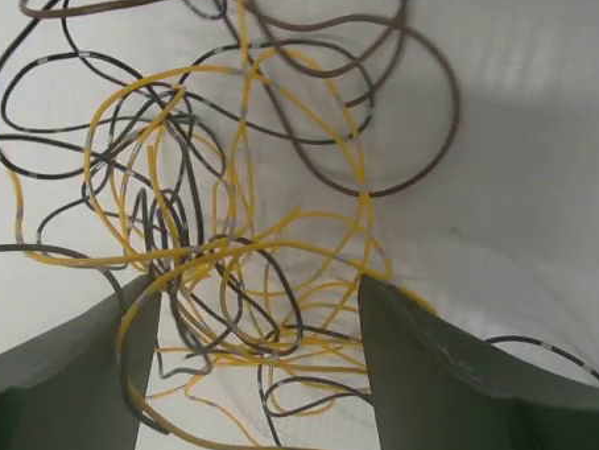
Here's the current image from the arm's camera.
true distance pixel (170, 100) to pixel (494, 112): 118 mm.
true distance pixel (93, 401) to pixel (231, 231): 113 mm.
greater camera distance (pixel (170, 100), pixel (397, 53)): Pixel (170, 100).
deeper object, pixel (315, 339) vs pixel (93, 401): Pixel (315, 339).
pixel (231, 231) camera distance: 199 mm.
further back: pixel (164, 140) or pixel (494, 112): Pixel (164, 140).
